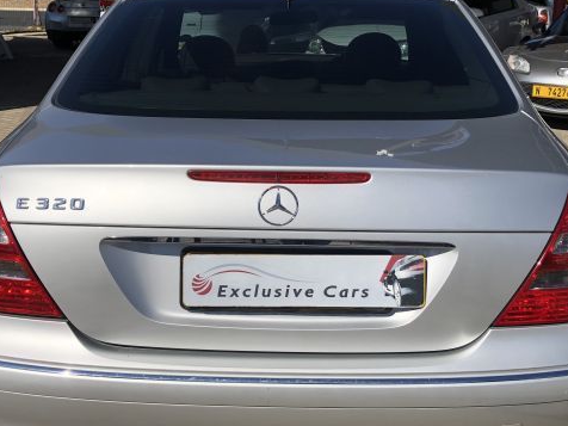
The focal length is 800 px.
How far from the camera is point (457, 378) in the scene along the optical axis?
1977 mm

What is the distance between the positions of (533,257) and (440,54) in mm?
1028

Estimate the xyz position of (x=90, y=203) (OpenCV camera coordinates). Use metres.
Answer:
(-0.48, -0.02, 1.98)

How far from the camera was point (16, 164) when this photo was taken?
6.80 ft

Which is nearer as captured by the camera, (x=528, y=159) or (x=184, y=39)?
(x=528, y=159)

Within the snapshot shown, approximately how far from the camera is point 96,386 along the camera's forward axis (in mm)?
1993

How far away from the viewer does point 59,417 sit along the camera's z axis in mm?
2033

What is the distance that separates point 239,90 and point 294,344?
94 centimetres

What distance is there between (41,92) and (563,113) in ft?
24.5

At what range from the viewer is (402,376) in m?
1.98

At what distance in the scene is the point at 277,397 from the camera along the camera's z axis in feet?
6.44

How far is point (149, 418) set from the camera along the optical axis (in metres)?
2.00

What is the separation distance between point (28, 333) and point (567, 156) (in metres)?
1.54

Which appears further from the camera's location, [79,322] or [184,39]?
[184,39]

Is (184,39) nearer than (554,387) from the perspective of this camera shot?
No

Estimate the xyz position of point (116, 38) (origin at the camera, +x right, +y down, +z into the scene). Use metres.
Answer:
(-0.60, -0.62, 2.86)

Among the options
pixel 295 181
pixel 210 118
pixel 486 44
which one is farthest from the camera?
pixel 486 44

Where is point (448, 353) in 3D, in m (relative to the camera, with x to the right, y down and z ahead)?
(0.41, 0.35, 2.01)

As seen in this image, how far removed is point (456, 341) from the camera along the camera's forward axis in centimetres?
201

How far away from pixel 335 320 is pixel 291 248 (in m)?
0.21

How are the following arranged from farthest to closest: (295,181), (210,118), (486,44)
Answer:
1. (486,44)
2. (210,118)
3. (295,181)

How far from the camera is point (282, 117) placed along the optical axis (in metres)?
2.36

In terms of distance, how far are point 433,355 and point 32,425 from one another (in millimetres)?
1050
